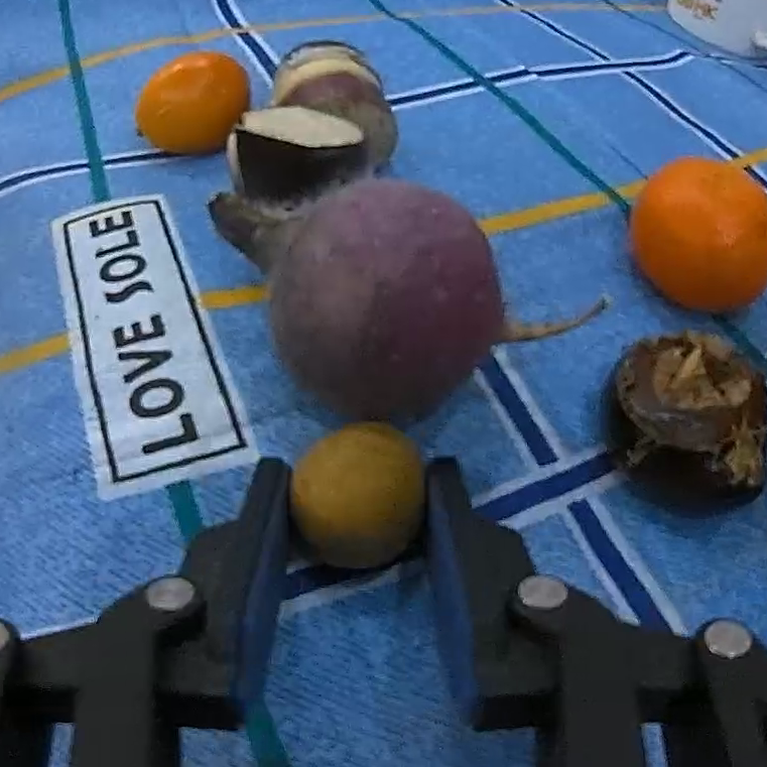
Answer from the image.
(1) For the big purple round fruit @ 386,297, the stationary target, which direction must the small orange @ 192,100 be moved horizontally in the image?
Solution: Right.
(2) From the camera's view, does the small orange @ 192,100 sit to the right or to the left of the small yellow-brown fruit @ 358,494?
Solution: Left.
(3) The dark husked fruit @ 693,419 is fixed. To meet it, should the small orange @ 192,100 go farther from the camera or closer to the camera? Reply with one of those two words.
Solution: Closer.
